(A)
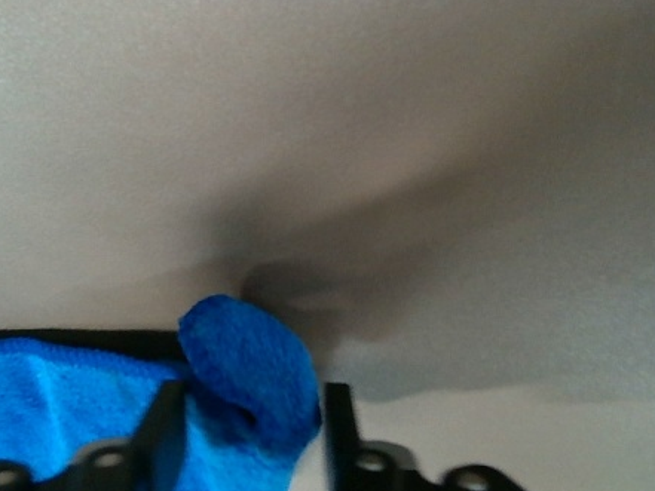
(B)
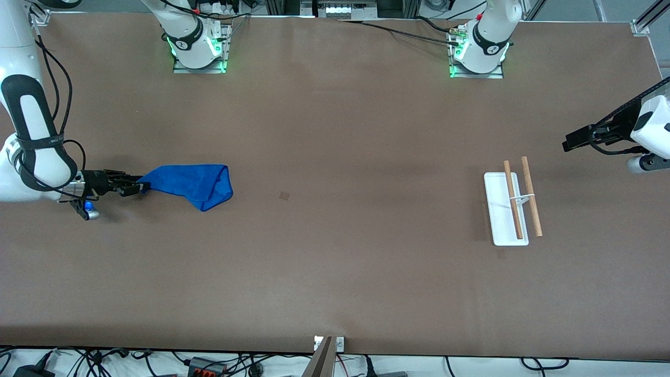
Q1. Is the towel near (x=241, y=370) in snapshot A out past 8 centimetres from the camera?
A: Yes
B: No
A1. A

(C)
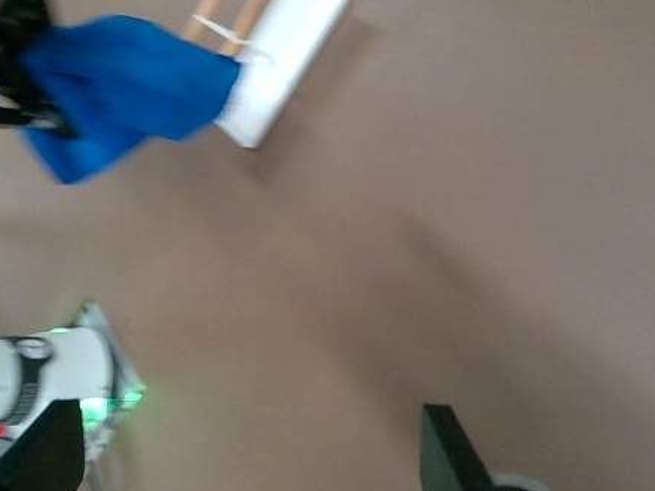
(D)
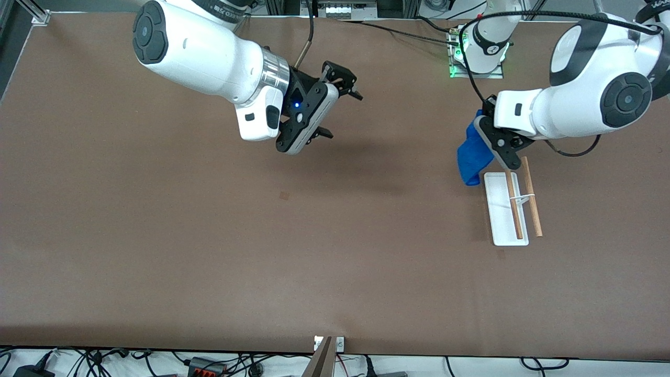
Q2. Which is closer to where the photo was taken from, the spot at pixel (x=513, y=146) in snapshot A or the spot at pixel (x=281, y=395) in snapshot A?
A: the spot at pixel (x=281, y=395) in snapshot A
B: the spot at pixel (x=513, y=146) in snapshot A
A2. B

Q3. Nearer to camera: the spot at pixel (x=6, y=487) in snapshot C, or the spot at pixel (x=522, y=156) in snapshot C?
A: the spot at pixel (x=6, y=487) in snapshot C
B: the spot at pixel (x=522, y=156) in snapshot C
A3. A

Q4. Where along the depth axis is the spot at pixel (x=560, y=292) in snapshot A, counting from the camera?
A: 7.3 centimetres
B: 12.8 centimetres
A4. B

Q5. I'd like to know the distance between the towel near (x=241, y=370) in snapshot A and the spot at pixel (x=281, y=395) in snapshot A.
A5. 1.2 centimetres.

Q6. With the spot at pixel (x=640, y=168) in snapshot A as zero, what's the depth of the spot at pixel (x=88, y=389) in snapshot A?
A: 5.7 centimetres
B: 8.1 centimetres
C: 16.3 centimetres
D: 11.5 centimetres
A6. B

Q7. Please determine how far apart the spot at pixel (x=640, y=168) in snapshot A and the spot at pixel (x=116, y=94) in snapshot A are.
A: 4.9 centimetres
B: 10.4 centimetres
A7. B

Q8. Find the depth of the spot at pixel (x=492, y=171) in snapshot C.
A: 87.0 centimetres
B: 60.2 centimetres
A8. B

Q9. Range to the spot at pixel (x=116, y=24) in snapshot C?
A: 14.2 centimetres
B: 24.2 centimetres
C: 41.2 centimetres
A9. C

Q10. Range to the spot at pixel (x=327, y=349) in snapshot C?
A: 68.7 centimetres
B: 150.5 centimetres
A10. A

